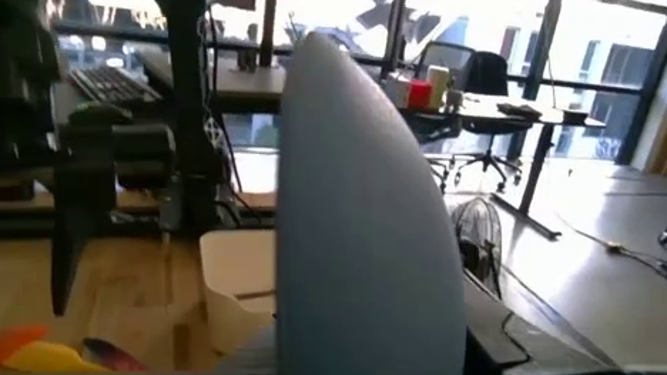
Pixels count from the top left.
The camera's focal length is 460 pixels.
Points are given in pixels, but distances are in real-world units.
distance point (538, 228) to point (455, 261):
365cm
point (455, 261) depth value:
7cm
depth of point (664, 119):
473cm
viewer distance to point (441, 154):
411cm
